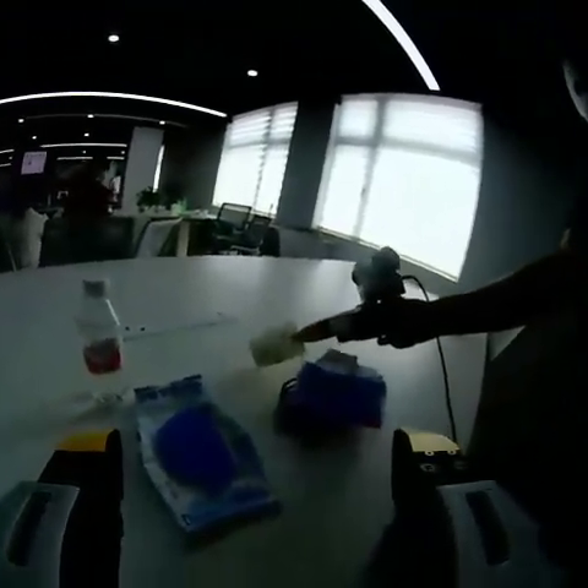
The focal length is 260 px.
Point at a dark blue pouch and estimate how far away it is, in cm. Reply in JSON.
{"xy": [333, 390], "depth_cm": 33.4}
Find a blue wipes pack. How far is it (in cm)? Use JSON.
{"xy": [196, 457], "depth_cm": 24.8}
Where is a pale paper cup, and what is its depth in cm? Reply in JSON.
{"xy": [275, 347], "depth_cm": 41.5}
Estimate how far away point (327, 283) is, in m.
0.901
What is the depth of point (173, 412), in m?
0.296
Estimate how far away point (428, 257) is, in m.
1.827
